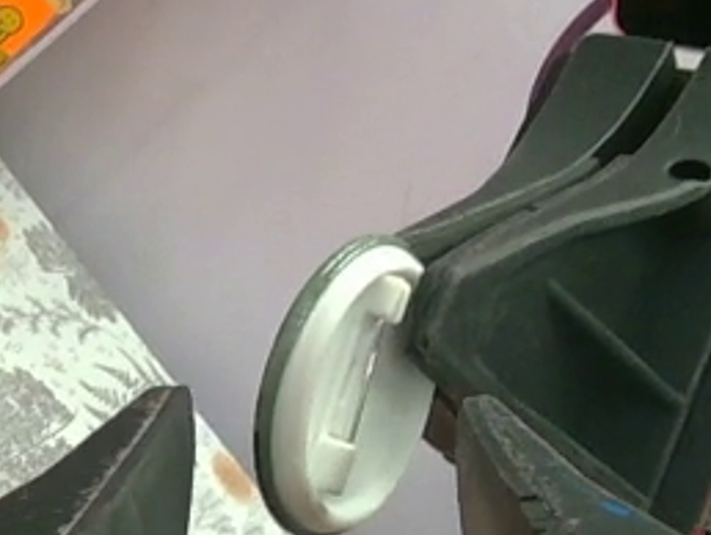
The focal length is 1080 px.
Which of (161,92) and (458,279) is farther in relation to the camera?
(161,92)

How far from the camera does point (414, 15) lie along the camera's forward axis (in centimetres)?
75.6

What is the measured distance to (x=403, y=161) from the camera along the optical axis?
77.2 cm

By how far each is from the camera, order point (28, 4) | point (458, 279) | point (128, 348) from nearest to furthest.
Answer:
point (458, 279) < point (28, 4) < point (128, 348)

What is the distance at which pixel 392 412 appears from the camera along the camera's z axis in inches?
6.21

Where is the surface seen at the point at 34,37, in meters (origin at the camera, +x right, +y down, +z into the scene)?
(-0.203, -0.145, 0.681)

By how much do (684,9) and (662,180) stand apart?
0.258 ft

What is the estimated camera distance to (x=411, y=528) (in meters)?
0.813

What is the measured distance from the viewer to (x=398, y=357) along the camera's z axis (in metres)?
0.156

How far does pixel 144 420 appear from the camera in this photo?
128 millimetres

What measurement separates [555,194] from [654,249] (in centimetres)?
2.9

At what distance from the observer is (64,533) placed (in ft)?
0.304

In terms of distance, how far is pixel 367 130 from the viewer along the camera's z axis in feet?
2.534

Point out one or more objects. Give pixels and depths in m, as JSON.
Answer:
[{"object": "brooch", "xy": [348, 381], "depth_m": 0.148}]

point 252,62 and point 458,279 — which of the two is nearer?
point 458,279

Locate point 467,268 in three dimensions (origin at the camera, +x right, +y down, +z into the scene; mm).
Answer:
(16, 0, 159)

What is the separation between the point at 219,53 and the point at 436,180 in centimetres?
18.2

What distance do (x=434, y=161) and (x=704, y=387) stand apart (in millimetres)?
565
